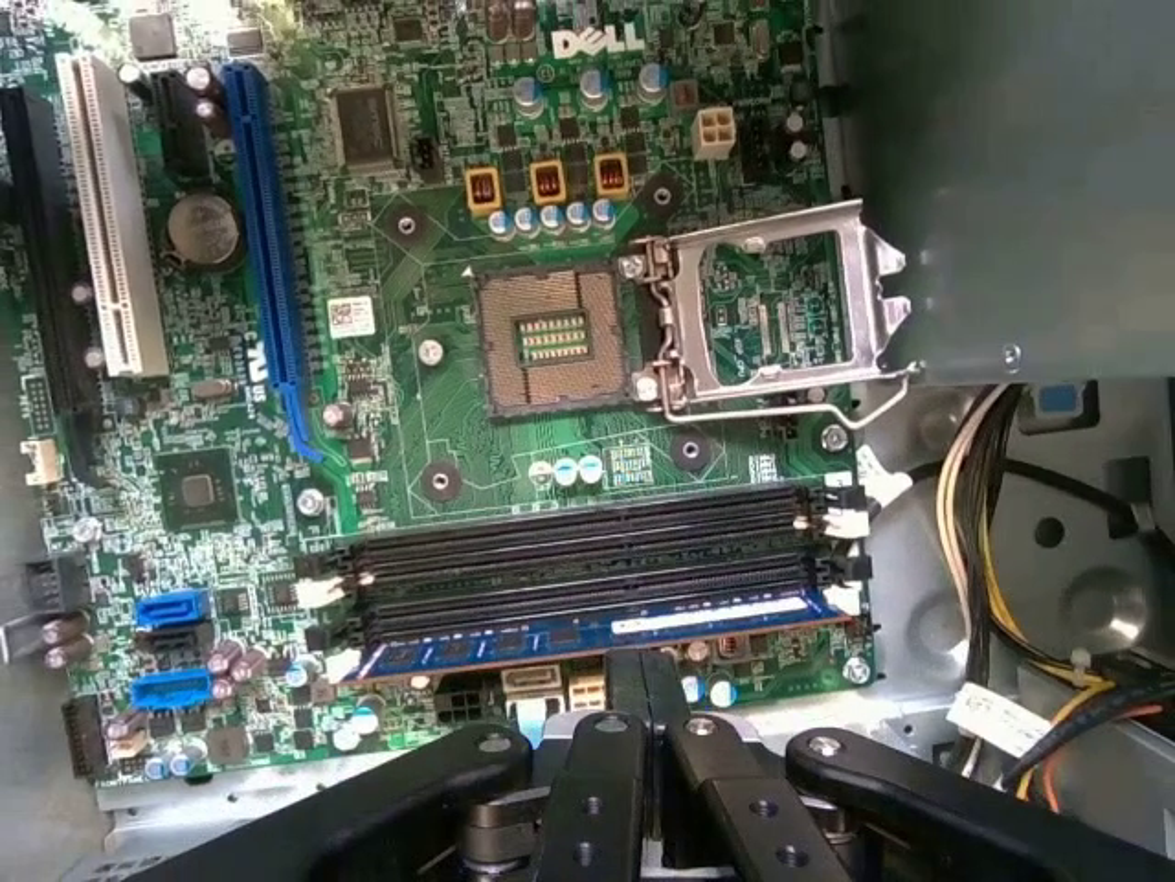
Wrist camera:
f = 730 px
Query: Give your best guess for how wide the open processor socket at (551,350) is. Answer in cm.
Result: roughly 4.0 centimeters
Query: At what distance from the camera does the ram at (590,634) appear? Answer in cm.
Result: Somewhere near 20.3 centimeters.
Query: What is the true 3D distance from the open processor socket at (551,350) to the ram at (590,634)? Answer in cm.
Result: About 8.3 centimeters.
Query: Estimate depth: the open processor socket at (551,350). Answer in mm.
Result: Estimated at 214 millimeters.
